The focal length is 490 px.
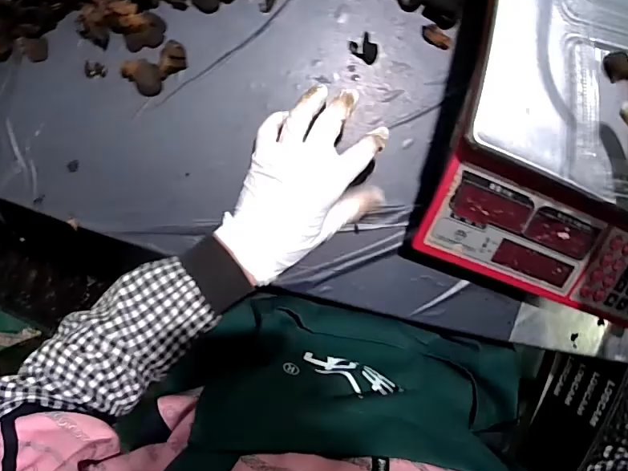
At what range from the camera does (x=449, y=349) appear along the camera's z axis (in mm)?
473

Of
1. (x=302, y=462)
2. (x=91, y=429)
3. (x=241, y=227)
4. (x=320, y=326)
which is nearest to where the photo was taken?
(x=302, y=462)

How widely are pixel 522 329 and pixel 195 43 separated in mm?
424

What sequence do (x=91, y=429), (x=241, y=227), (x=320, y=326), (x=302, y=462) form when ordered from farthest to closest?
(x=320, y=326), (x=241, y=227), (x=91, y=429), (x=302, y=462)

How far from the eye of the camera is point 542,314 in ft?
1.519

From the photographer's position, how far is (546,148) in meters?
0.341

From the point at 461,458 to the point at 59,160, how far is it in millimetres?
426

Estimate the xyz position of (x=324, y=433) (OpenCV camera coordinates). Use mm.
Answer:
(12, 110, 262)

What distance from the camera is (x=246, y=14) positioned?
1.386ft

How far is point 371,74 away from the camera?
434mm

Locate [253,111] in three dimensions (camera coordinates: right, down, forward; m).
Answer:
(-0.053, -0.111, 0.429)

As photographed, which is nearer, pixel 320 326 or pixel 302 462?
pixel 302 462

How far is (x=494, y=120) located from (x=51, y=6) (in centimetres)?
41.4

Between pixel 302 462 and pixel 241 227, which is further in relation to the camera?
pixel 241 227

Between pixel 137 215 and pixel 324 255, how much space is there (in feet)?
0.583

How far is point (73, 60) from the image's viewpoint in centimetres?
41.4

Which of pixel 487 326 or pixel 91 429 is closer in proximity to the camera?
pixel 91 429

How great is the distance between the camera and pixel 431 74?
17.30 inches

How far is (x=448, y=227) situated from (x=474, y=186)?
4.0 centimetres

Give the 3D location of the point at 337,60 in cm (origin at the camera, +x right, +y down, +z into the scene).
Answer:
(2.7, -15.6, 43.0)

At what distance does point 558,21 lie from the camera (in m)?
0.334

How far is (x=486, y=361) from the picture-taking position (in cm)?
48.2

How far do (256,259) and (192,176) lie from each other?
0.107 metres
